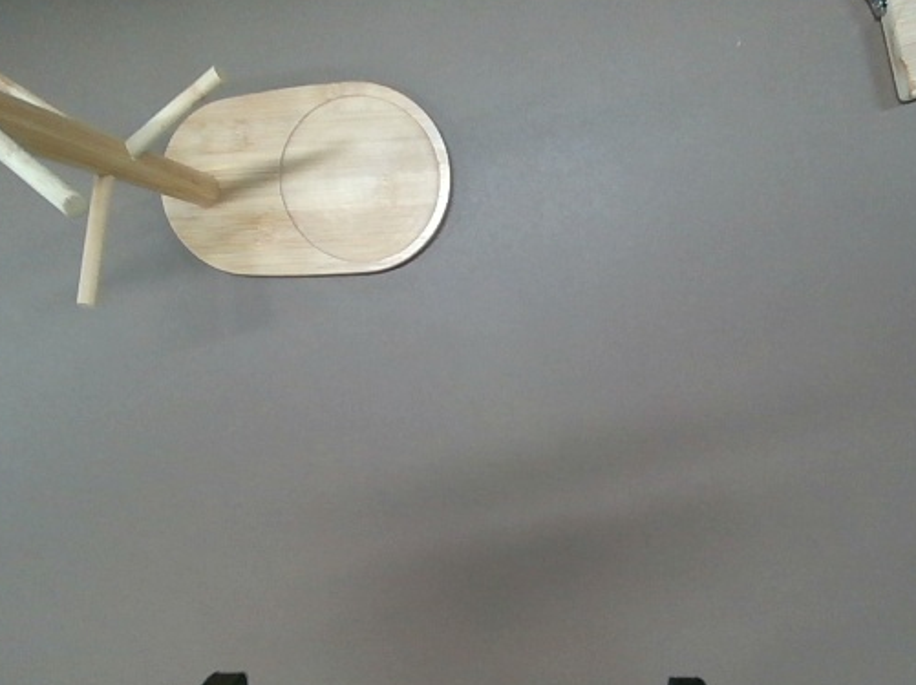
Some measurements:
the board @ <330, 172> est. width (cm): 17.6
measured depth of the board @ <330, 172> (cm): 52.4
